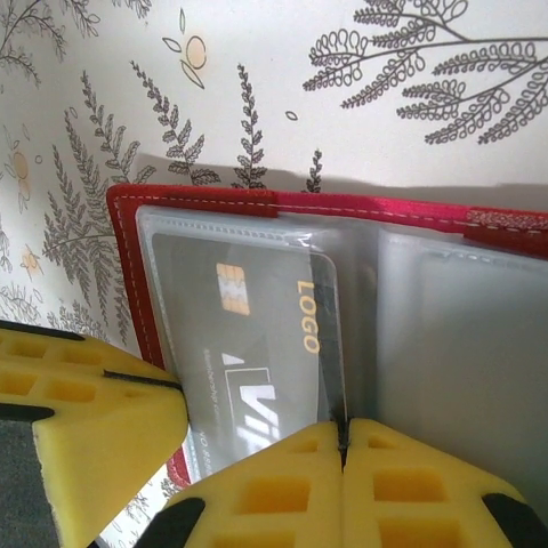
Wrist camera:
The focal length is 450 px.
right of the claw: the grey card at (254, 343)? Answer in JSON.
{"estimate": false}
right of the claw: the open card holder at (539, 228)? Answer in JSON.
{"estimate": true}
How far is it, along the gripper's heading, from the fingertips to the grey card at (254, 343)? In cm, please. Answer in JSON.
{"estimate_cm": 1.8}
